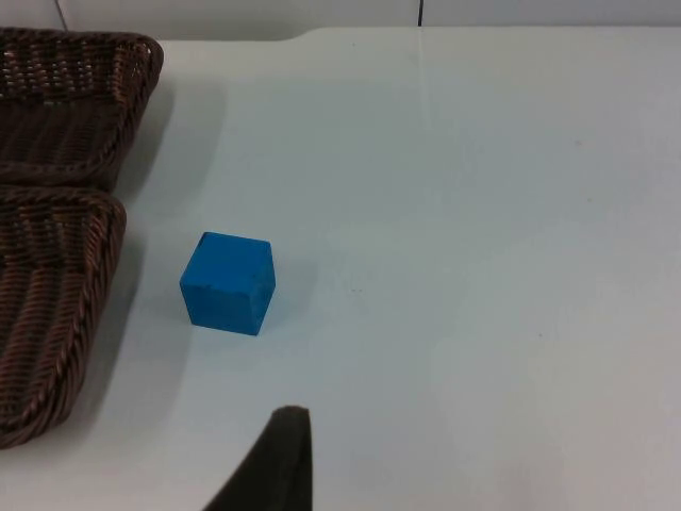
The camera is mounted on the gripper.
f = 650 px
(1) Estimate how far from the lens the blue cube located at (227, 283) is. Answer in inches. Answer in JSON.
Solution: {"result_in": 17.1}
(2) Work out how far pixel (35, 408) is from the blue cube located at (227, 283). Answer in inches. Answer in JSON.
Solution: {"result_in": 5.3}
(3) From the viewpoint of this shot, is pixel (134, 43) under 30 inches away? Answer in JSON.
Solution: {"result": true}
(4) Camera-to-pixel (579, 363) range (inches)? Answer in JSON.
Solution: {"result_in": 17.7}
